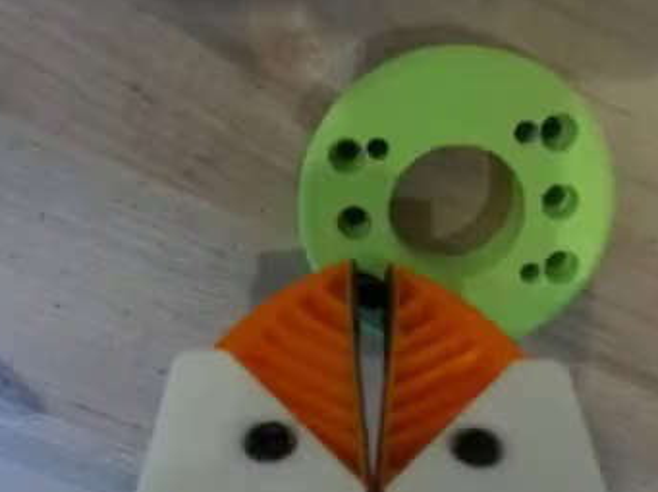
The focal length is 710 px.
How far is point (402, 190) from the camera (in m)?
0.213
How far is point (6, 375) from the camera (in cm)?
23.2
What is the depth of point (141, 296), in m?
0.225
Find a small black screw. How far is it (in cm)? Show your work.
Location: (269, 442)
Endpoints: (244, 441), (296, 441)
Apparent size = 296 - 244 = 52 px
True size ~ 1.1 cm
Distance from the camera = focal length * true size / apparent size = 710 * 1.1 / 52 = 15.0 cm
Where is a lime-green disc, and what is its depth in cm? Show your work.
Location: (450, 95)
Endpoints: (319, 128), (609, 227)
Apparent size = sqrt((609 - 319)**2 + (227 - 128)**2) = 306 px
True size ~ 8.7 cm
Distance from the camera = focal length * true size / apparent size = 710 * 8.7 / 306 = 20.2 cm
